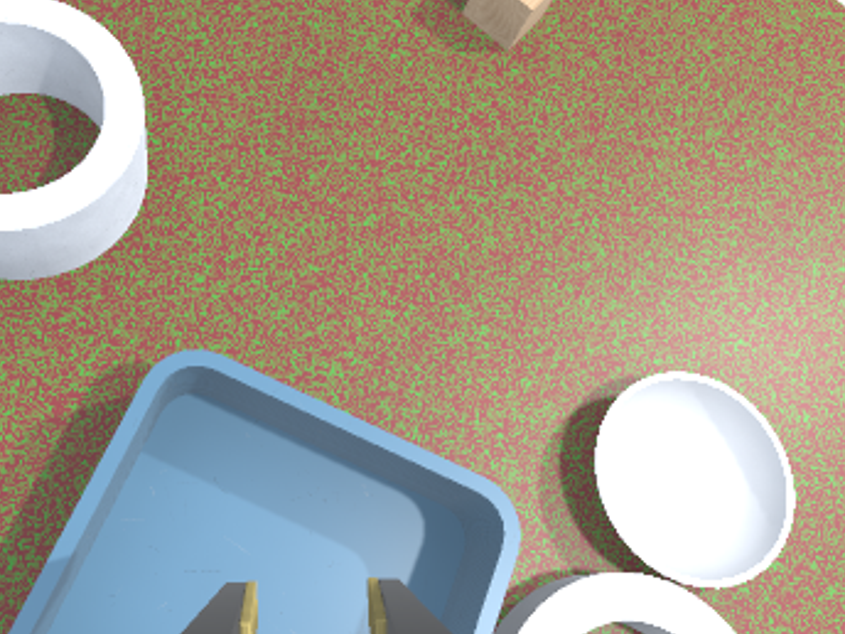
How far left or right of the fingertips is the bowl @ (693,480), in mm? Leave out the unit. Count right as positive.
+169

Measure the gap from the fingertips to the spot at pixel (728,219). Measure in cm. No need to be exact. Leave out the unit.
34

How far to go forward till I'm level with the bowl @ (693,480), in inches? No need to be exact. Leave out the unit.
8

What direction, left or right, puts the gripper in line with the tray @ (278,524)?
left

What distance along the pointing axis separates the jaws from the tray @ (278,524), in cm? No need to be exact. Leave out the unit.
16

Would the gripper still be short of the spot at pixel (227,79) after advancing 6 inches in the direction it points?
Yes.

